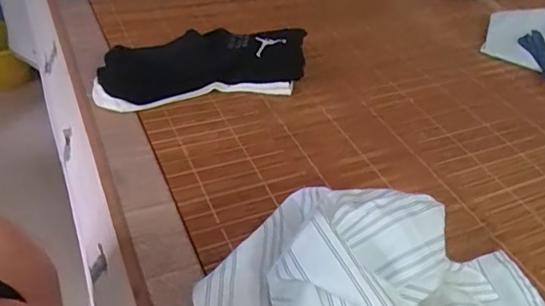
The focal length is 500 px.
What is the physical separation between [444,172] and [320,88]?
0.658 feet

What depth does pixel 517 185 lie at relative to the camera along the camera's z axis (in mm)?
563

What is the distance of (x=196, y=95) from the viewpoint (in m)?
0.624

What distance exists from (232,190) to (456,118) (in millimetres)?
329

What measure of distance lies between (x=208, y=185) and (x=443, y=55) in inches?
17.99

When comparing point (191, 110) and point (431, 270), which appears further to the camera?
point (191, 110)

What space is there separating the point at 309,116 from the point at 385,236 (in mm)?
297

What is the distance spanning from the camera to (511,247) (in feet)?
1.614

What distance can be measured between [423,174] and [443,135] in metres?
0.088

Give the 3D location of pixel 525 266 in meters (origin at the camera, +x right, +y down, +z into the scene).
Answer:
(0.241, 0.108, 0.475)

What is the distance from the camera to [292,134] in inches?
23.18

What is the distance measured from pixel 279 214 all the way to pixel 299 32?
1.164 feet

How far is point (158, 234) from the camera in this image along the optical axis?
1.483 ft

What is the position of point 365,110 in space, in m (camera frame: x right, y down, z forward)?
(0.120, -0.055, 0.639)

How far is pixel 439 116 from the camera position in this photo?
2.139 feet

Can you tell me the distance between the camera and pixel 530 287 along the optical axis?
0.441m

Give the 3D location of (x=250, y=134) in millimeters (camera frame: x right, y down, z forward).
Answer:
(-25, -22, 582)

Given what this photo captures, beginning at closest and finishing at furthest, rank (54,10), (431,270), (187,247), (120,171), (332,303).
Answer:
(332,303)
(431,270)
(187,247)
(120,171)
(54,10)

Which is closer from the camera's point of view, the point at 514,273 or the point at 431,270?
the point at 431,270

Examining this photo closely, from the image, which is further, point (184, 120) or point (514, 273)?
point (184, 120)

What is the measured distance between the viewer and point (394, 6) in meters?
0.924

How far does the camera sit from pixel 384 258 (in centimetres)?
34.1

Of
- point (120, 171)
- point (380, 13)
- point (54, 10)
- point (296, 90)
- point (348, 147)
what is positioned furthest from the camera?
point (380, 13)
